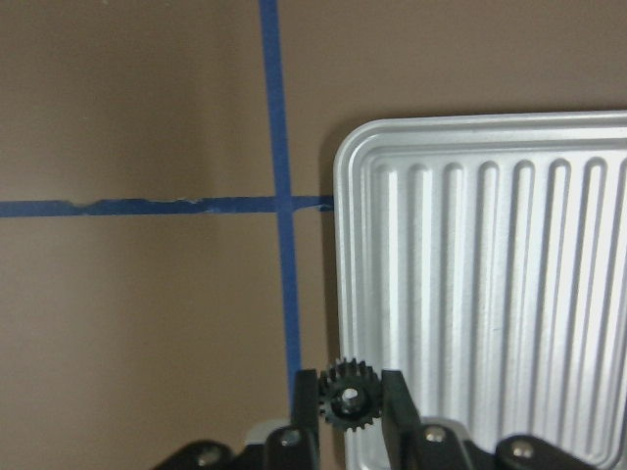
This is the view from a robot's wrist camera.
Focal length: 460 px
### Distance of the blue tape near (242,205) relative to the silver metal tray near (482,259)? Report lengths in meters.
~0.147 m

